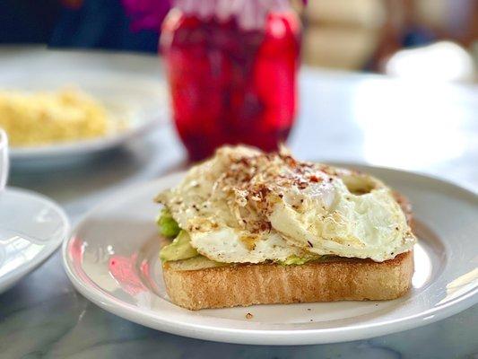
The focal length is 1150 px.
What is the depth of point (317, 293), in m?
0.553
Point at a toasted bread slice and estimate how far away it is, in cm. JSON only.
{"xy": [285, 282], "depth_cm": 55.2}
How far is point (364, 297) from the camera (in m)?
0.552
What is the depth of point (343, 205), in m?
0.556
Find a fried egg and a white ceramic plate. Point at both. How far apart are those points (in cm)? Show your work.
Fried egg: at (284, 209), depth ≈ 54.5 cm
White ceramic plate: at (145, 299), depth ≈ 54.7 cm
Offset across the image ≈ 7.9 cm
Depth offset = 54.7 - 54.5 = 0.2 cm
Total distance = √(offset across the image² + depth offset²) = √(7.9² + 0.2²) = 7.9 cm
